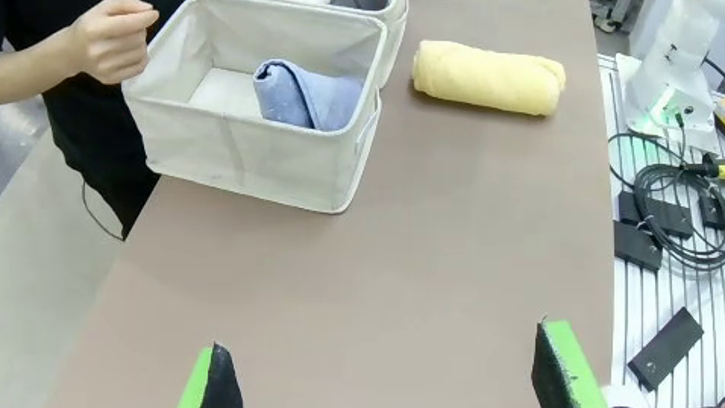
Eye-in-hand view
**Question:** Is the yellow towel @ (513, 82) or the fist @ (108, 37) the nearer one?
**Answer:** The fist.

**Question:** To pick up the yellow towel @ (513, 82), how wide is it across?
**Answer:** Approx. 7.7 centimetres.

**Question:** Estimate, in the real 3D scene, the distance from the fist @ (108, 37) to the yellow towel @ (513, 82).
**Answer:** Approx. 53.3 centimetres.

